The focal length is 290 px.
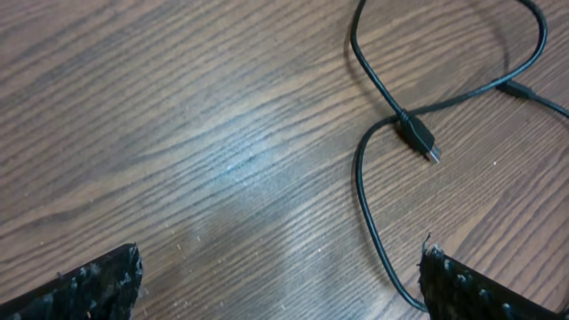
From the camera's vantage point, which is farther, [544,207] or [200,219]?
[544,207]

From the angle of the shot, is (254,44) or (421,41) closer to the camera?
(254,44)

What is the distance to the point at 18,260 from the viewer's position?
16.7cm

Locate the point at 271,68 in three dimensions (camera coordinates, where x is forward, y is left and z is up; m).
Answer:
(0.214, 0.010, 0.068)

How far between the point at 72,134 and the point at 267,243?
5.69 inches

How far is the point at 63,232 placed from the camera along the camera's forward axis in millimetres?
173

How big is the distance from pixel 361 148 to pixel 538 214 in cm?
15.3

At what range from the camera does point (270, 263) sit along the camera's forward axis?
0.618 feet

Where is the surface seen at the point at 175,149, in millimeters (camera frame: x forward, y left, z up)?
(193, 73, 7)

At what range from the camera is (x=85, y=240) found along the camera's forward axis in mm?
174

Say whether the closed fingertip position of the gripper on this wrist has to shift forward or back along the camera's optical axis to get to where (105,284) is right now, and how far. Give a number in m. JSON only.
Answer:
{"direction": "back", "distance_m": 0.019}

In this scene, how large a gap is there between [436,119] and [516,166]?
0.076 metres

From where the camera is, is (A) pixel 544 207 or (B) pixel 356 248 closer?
(B) pixel 356 248

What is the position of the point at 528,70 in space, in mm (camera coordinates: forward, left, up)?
(250, -213, 79)

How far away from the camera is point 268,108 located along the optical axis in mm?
208

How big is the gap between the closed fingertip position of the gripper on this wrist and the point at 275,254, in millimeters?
99

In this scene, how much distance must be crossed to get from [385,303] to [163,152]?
0.593ft

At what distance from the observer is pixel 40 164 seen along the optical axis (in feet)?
0.586

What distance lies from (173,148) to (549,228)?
290mm

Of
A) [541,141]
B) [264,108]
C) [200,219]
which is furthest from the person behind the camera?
[541,141]

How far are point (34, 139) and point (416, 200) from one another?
26.1 cm

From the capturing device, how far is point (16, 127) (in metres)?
0.181

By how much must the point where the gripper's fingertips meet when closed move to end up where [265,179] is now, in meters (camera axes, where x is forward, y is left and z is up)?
(0.103, 0.013, 0.021)

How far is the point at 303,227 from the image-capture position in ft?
0.643

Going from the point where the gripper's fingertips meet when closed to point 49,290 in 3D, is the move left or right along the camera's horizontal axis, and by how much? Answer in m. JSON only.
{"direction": "left", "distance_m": 0.051}

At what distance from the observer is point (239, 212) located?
19.1 centimetres

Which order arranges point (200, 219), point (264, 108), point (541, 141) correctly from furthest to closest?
point (541, 141), point (264, 108), point (200, 219)
